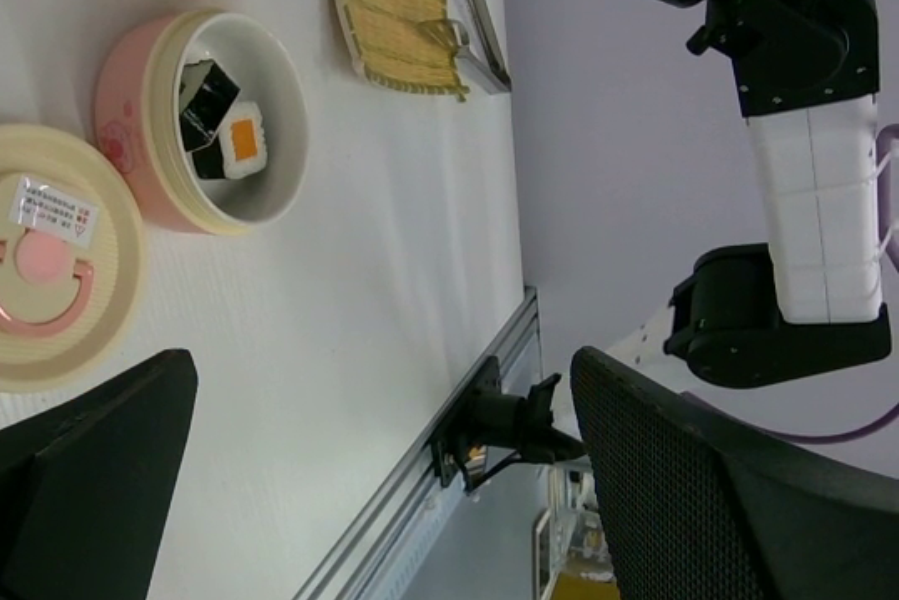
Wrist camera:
From the lens, the bowl seen at (136, 111) is about 29.5 cm away.
The estimate for the length of the sushi roll seen at (209, 91) is 4.0 cm.
The true width of the sushi roll seen at (209, 91) is 2.6 cm.
The range from the camera to the sushi roll seen at (209, 91) is 31.0 cm.
